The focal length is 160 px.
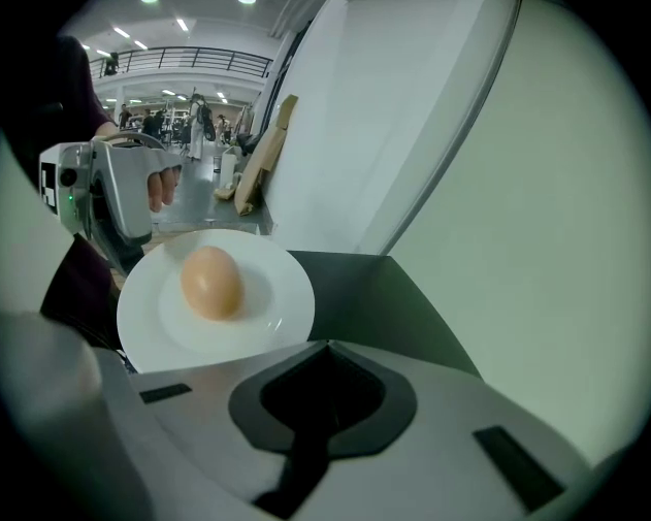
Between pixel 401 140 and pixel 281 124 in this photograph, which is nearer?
pixel 401 140

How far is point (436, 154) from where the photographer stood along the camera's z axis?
37.7 cm

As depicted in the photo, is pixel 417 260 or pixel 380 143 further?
pixel 417 260

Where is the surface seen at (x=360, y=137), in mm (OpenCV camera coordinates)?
(136, -483, 512)

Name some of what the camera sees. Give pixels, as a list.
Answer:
- plate (269, 305)

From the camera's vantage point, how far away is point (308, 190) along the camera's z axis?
2.730ft

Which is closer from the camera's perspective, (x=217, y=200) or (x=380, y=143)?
(x=380, y=143)

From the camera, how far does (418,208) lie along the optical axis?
504 mm

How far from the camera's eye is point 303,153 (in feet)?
2.917

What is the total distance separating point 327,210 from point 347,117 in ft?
1.491

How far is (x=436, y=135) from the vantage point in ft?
1.075

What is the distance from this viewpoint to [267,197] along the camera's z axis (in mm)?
1445

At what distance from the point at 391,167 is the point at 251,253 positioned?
462 mm

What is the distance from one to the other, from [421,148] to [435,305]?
0.505 metres

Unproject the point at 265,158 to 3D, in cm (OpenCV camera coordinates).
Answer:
(-56.5, -96.2, 126.8)

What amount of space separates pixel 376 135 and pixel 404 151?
0.167 m

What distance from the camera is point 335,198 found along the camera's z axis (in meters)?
0.651

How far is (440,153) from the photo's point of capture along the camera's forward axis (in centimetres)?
37.7
